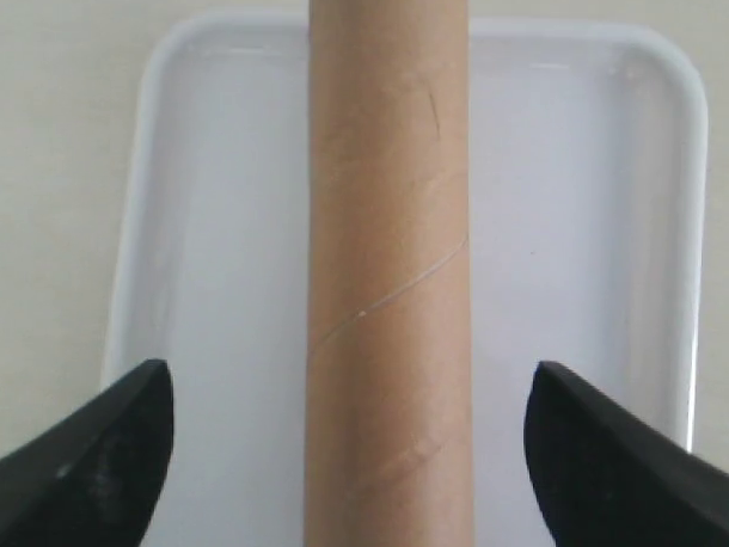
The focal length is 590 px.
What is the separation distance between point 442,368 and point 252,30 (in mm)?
146

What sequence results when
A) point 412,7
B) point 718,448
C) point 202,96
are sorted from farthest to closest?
point 202,96, point 718,448, point 412,7

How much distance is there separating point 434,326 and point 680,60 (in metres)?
0.128

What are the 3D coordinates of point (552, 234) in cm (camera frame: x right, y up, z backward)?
(6.5, 1.3, -20.4)

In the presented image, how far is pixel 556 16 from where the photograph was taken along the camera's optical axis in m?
0.207

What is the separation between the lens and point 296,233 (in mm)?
215

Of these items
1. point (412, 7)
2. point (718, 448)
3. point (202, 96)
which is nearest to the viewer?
point (412, 7)

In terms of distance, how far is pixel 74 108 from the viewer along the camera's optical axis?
0.229 meters

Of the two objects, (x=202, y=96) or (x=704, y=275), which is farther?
(x=202, y=96)

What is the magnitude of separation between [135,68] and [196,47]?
26mm

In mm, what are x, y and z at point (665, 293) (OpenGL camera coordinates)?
(99, -6, -197)

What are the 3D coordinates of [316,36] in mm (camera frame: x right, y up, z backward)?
(-14, 69, -169)

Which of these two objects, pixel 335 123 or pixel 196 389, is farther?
pixel 196 389

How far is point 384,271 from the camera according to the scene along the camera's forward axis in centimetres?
16.0

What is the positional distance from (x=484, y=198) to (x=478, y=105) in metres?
0.034

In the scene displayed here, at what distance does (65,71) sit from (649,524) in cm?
24.5

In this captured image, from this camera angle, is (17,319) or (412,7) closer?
(412,7)

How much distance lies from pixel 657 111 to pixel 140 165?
0.183m

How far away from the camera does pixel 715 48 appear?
20.4 cm

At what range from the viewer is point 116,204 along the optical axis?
224 mm

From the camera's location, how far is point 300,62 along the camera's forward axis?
218mm

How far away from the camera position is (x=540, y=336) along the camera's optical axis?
7.98 inches

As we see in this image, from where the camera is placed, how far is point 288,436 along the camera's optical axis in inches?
8.29
